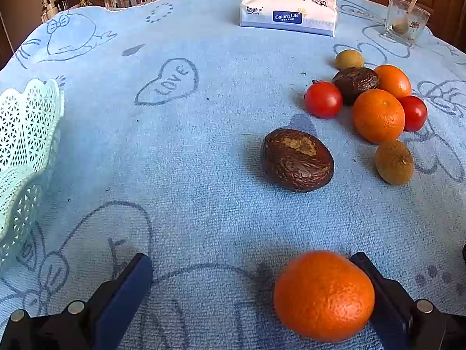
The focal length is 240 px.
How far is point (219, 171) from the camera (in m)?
0.14
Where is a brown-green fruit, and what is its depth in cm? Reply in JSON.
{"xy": [394, 163], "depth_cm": 12.1}
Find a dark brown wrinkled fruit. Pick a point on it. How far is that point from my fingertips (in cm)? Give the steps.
Where the fingertips would meet: pixel (247, 251), depth ≈ 13.1 cm
Dark brown wrinkled fruit: pixel (298, 165), depth ≈ 11.6 cm
Ahead = object depth − fingertip depth = 11.6 − 13.1 = -1.5 cm
Right of the fingertips ≈ 2.5 cm
Down from the fingertips ≈ -4.6 cm
Distance = √(ahead² + right² + down²) = √((-1.5)² + 2.5² + (-4.6)²) = 5.4 cm
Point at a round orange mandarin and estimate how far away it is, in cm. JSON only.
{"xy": [323, 297], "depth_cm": 7.0}
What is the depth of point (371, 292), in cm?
7.2
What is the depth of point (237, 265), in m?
0.11
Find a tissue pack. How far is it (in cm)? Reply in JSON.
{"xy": [290, 15], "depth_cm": 24.8}
